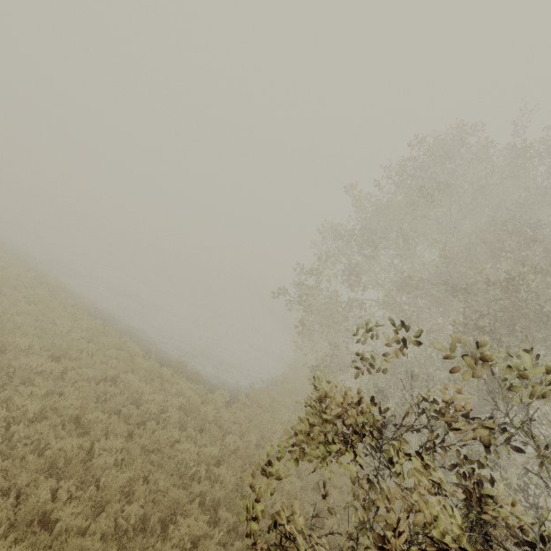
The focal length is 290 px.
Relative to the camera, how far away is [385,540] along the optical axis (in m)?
1.79

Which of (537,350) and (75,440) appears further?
(537,350)

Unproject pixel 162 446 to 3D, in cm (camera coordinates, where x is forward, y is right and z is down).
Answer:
(720, -285, 431)

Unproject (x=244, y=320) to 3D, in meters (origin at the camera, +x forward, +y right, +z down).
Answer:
(30.00, -3.26, 4.77)

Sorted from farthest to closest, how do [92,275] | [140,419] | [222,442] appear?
1. [92,275]
2. [222,442]
3. [140,419]

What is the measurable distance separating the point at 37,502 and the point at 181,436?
377 cm

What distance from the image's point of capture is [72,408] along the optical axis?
7.09 m

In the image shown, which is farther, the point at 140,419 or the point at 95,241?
the point at 95,241

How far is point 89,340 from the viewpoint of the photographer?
36.6 ft

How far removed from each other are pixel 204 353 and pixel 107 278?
10109 millimetres

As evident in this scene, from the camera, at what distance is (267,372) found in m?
17.7

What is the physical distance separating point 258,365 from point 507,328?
524 inches

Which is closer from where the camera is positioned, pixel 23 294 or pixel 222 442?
pixel 222 442

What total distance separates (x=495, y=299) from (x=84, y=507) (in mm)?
11275

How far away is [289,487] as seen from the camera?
8088 millimetres

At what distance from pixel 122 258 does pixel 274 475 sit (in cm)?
3180

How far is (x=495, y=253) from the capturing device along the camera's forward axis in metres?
10.2

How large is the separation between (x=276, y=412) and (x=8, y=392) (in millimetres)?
8696

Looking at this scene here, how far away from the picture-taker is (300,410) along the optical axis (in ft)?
47.8

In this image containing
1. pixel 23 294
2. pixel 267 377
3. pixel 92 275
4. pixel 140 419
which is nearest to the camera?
pixel 140 419
